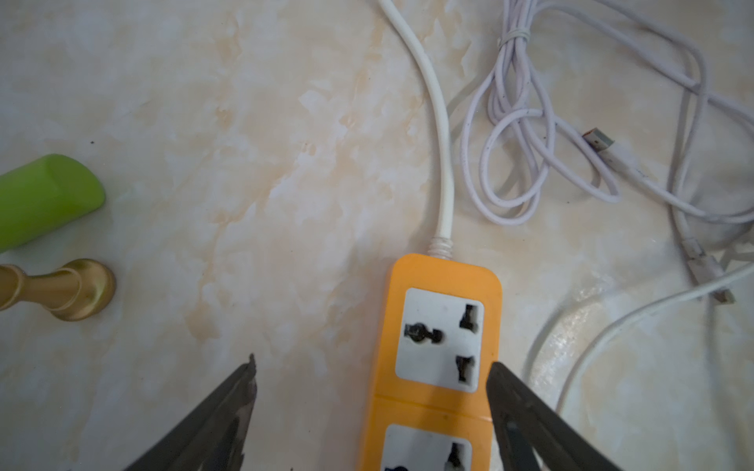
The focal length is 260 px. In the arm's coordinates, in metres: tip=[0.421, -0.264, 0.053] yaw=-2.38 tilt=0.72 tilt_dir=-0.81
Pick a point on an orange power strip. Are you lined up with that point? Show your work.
Orange power strip: pixel (436, 358)
Where the gripper would land, going straight down: (373, 373)
Error right in the picture ≈ 0.024 m
Error up in the picture ≈ 0.005 m
Picture right, in the arm's axes = (cos(yaw), sin(yaw)) = (cos(-2.38), sin(-2.38)) = (-0.724, -0.690)
Picture up, in the arm's axes = (-sin(yaw), cos(yaw)) = (0.690, -0.724)
Move = error right × picture right + error up × picture up = 0.024 × (-0.724, -0.690) + 0.005 × (0.690, -0.724) = (-0.014, -0.020) m
New position = tip + move = (0.421, -0.264) + (-0.014, -0.020) = (0.407, -0.284) m
Distance to move = √((-0.014)² + (-0.020)²) = 0.024 m
Lined up (within 0.02 m)? 0.024 ≥ 0.02, so no
